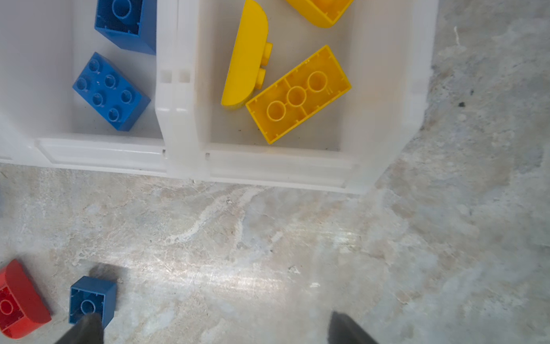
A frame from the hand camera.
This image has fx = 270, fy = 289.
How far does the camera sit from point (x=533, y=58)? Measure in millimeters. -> approx. 226mm
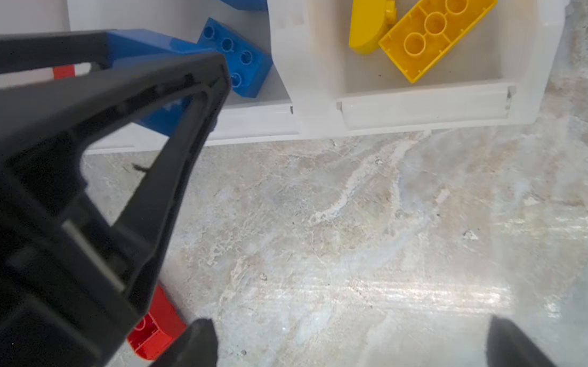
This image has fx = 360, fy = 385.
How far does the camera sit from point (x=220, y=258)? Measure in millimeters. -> approx. 304mm
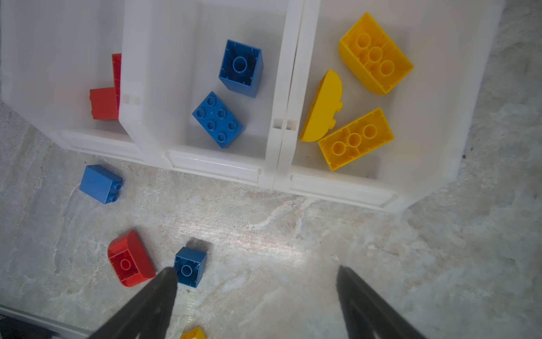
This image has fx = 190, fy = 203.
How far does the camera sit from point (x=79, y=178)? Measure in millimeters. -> approx. 251mm
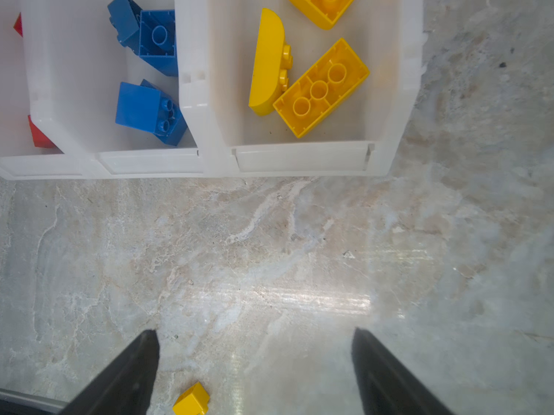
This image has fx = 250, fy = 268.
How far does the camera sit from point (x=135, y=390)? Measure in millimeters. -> approx. 77mm
